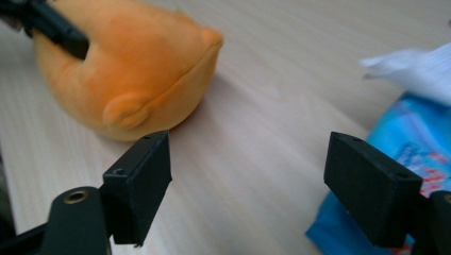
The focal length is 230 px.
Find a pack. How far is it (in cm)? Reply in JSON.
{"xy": [404, 143], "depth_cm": 12.0}
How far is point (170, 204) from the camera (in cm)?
16.7
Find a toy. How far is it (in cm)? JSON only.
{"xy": [133, 69], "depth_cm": 15.0}
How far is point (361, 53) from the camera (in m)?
0.27
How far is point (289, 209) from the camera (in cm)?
16.2
